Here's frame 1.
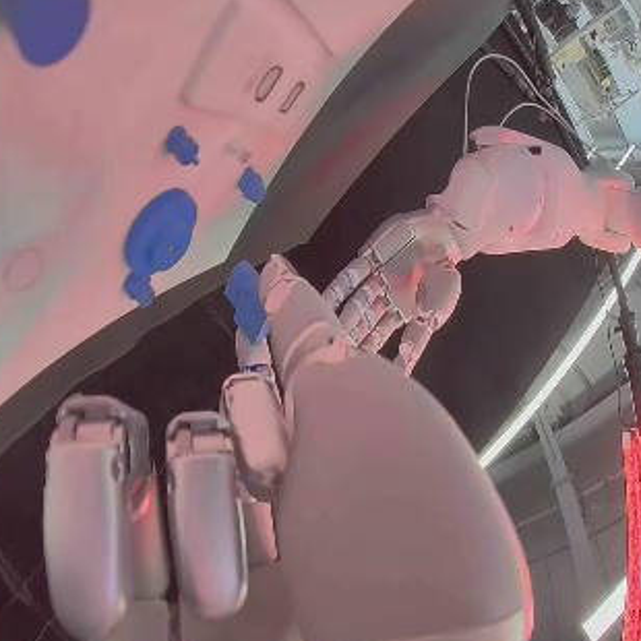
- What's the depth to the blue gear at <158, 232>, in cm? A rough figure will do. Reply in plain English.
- About 17 centimeters.
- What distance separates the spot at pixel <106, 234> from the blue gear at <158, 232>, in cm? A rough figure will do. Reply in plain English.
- Looks like 4 centimeters.
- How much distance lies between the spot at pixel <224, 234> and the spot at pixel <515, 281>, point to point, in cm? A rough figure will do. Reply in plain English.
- Just about 118 centimeters.
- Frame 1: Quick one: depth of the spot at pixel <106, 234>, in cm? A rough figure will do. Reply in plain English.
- About 15 centimeters from the camera.
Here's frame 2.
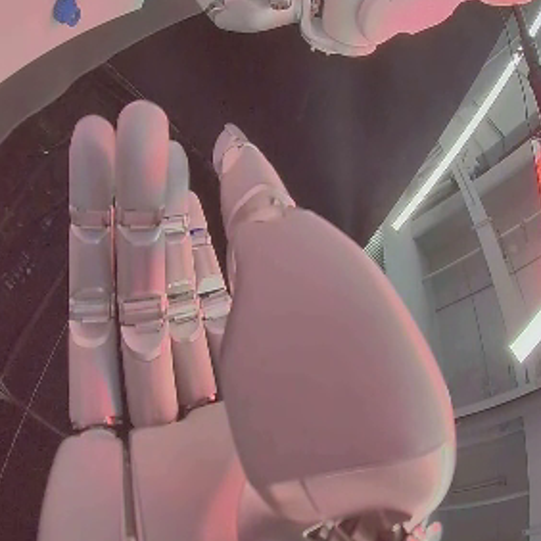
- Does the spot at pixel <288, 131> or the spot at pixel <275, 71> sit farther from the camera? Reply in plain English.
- The spot at pixel <288, 131> is farther.
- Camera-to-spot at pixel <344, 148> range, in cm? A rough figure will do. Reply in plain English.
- Depth: 112 centimeters.
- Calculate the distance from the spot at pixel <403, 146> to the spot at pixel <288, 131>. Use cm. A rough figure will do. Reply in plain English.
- I'd say 61 centimeters.
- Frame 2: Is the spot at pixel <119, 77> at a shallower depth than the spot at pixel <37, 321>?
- No
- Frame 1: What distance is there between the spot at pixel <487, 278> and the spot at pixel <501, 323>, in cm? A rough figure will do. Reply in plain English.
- Looks like 18 centimeters.
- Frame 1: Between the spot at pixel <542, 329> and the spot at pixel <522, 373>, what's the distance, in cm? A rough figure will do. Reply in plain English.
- My estimate is 20 centimeters.
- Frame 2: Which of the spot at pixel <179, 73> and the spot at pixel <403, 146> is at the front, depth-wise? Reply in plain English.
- The spot at pixel <179, 73> sits closer.
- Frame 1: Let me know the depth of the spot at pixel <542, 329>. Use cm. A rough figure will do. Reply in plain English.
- Close to 107 centimeters.
